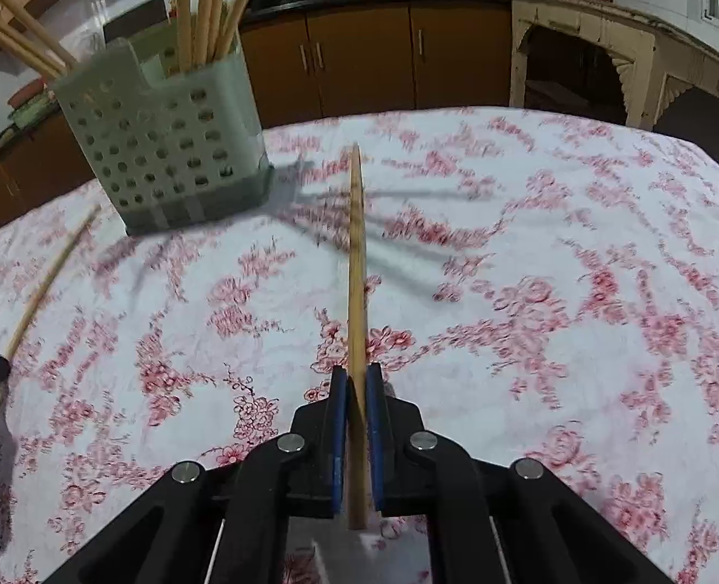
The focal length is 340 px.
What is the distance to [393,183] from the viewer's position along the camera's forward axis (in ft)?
0.752

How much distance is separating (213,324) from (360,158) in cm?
16.9

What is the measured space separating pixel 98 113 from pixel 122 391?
0.170 m

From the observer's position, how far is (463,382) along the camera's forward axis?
0.429ft

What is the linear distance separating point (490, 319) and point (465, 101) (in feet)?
4.595

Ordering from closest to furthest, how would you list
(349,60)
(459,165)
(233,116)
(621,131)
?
(233,116) → (459,165) → (621,131) → (349,60)

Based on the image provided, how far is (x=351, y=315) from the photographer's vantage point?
151mm

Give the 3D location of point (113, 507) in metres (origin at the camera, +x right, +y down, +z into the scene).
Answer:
(-0.110, 0.097, 0.100)

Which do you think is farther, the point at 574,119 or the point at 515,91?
the point at 515,91

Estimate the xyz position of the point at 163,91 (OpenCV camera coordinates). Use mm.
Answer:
(-113, -116, 148)

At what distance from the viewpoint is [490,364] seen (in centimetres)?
13.4

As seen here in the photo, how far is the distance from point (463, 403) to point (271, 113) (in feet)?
4.597

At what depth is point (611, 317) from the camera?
0.456 feet

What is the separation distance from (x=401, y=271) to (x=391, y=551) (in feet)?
0.423

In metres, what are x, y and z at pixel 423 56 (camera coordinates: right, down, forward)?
(0.247, -0.907, 1.074)

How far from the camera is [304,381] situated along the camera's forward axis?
139mm

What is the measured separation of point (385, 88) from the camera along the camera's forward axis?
1180 mm

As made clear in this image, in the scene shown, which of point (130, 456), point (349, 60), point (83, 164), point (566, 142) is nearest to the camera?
point (130, 456)

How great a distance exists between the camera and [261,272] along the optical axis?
184 mm

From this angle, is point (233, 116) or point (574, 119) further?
point (574, 119)

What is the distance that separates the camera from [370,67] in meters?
1.111

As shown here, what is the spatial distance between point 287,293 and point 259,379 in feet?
0.161

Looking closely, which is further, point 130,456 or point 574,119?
point 574,119
